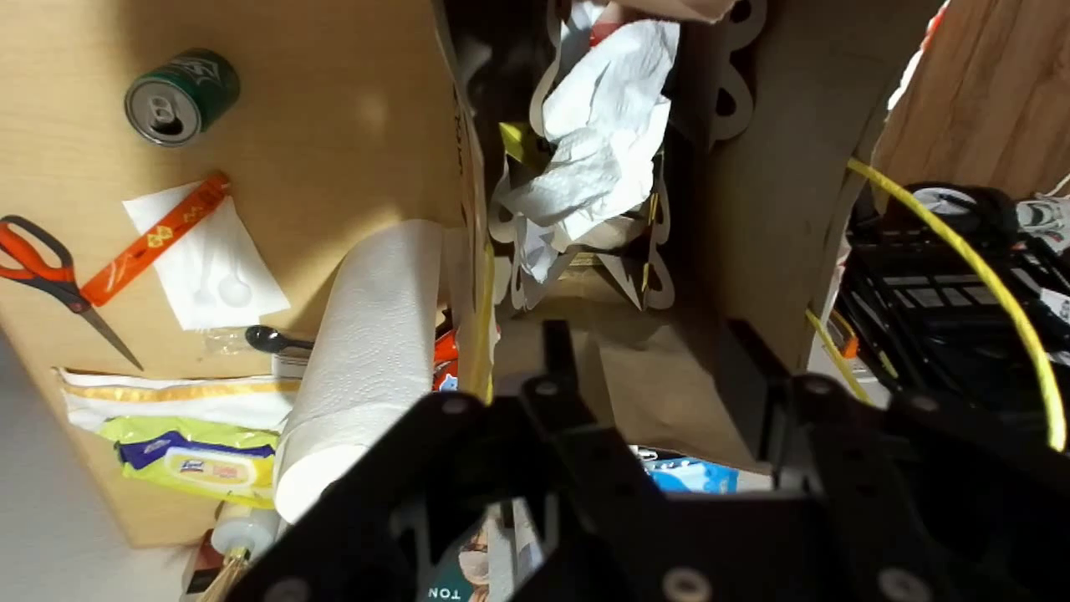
From the image, the width of the green can is estimated at 6.0cm.
From the lens, the wooden table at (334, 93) is about 57.3cm away.
Depth comparison of the tall brown paper bag and the paper towel roll: the farther is the paper towel roll.
